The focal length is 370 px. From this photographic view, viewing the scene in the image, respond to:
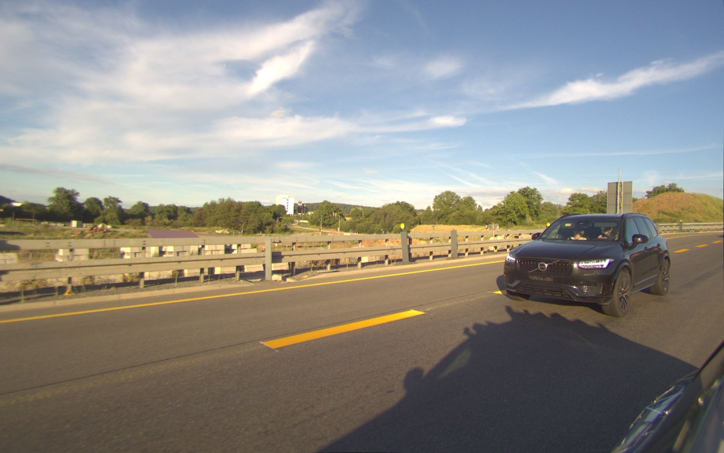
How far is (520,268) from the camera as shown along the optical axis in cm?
701

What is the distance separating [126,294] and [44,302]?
4.18 ft

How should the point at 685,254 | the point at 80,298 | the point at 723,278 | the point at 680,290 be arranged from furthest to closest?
the point at 685,254, the point at 723,278, the point at 680,290, the point at 80,298

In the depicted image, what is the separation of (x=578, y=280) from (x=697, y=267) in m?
10.4

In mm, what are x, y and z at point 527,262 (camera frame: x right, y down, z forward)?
(3159, 717, 6942)

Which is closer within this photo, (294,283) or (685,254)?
(294,283)

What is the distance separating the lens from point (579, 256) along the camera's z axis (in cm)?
621

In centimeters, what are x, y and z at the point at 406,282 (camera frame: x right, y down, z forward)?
(127, 148, 956)

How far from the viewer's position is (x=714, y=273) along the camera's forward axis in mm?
11369

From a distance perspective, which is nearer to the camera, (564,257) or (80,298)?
(564,257)

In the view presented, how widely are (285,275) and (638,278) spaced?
8239mm

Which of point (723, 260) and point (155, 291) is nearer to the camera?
point (155, 291)

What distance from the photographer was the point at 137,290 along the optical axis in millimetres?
8051

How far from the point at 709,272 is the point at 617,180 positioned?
28.2 m

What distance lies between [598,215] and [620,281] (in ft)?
5.94

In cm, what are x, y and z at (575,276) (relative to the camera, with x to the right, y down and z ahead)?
(362, 87, 620)

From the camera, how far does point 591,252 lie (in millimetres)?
6190

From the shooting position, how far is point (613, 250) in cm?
623

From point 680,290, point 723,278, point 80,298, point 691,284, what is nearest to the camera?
point 80,298

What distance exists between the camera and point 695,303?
280 inches

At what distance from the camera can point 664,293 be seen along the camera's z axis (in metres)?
8.09

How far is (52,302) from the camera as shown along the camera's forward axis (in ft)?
22.2

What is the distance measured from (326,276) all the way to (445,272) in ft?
12.2
